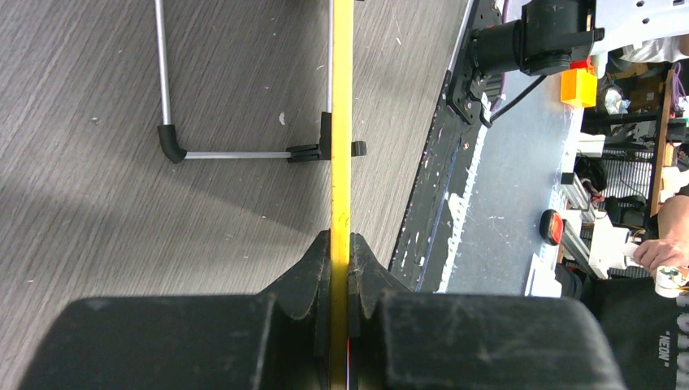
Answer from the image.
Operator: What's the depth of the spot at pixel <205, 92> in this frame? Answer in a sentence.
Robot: The camera is 0.249 meters from the spot at pixel <205, 92>.
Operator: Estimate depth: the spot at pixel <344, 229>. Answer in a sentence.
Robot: I'd say 0.105 meters.
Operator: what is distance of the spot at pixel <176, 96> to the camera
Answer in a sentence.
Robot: The depth is 0.236 meters.
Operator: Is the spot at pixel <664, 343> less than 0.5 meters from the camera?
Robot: No
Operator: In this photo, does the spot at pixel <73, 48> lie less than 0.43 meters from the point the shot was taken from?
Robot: Yes
